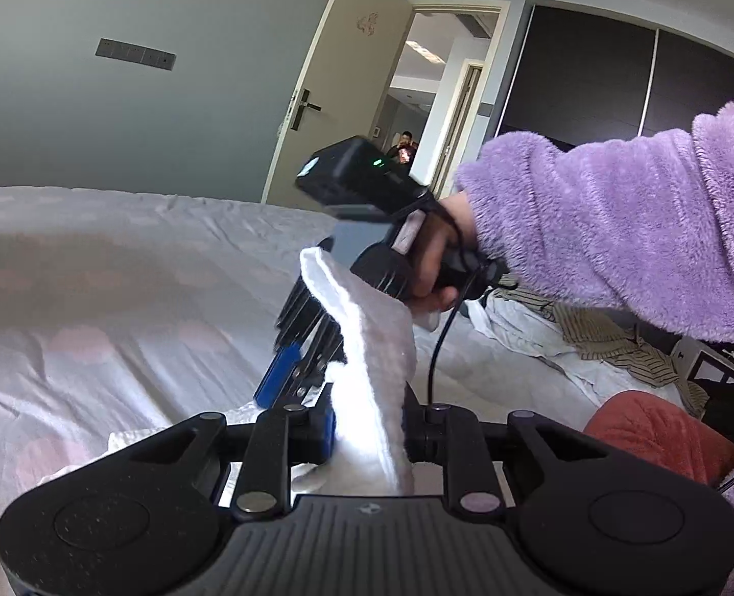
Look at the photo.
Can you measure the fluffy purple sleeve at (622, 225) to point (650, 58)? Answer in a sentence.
The estimated distance from point (650, 58) to the fluffy purple sleeve at (622, 225) is 218.4 centimeters.
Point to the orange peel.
The camera can't see the orange peel from here.
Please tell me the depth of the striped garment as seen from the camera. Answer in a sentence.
The striped garment lies at roughly 69.6 centimeters from the camera.
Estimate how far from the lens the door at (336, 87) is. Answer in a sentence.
In camera coordinates, the door at (336, 87) has a depth of 211.3 centimeters.
